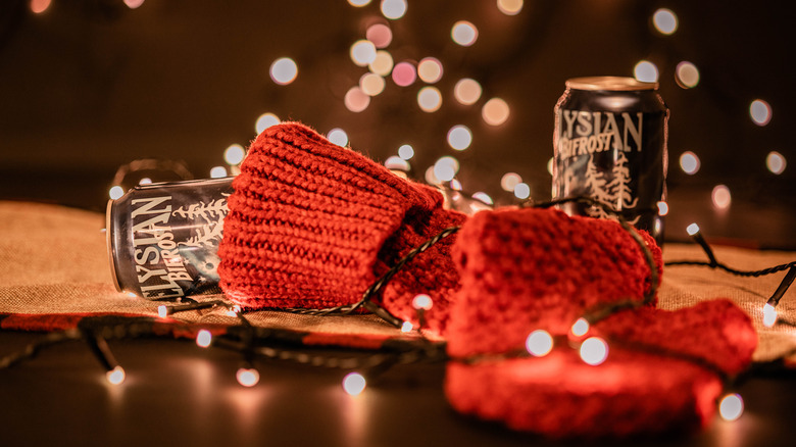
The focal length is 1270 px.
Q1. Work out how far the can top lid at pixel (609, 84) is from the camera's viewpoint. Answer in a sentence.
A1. The can top lid at pixel (609, 84) has a depth from the camera of 73.8 centimetres.

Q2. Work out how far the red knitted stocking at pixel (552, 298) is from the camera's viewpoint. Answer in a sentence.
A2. The red knitted stocking at pixel (552, 298) has a depth from the camera of 60.6 centimetres.

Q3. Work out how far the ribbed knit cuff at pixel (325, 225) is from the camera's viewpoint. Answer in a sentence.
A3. The ribbed knit cuff at pixel (325, 225) has a depth from the camera of 68.7 centimetres.

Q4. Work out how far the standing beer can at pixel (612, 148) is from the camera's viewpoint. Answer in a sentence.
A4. The standing beer can at pixel (612, 148) has a depth from the camera of 73.6 centimetres.

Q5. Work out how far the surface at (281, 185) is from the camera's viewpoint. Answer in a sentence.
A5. The surface at (281, 185) has a depth from the camera of 70.5 centimetres.

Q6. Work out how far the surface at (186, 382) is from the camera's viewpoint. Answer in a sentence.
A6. The surface at (186, 382) has a depth from the camera of 63.4 centimetres.

